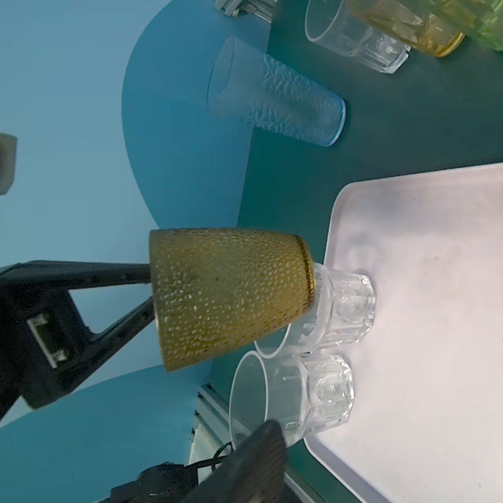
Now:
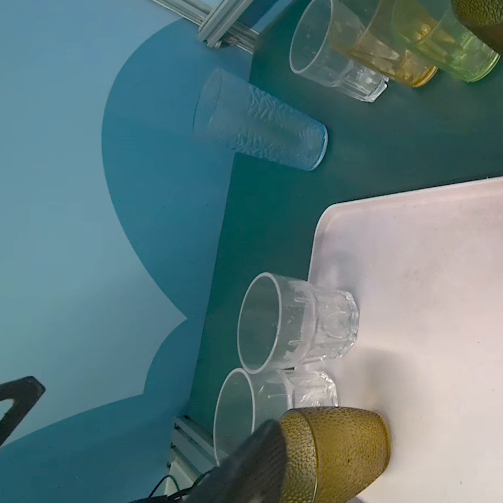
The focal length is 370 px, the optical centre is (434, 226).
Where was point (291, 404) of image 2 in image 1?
[306, 389]
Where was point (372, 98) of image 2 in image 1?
[392, 69]
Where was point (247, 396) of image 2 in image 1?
[261, 379]
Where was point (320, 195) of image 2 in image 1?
[338, 173]
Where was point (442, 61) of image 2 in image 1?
[469, 26]
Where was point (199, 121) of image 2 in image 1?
[213, 93]
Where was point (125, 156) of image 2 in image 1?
[144, 129]
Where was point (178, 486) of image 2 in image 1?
[201, 455]
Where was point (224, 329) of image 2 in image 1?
hidden
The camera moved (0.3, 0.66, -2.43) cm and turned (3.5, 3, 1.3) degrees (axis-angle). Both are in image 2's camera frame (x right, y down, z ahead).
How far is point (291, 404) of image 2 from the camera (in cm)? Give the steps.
Match in image 1: (306, 389)
Lens distortion: small, but non-square pixels can throw off triangulation
Estimated depth: about 34.2 cm
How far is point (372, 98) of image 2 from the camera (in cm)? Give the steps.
Match in image 1: (392, 69)
Lens distortion: small, but non-square pixels can throw off triangulation
Estimated depth: about 44.1 cm
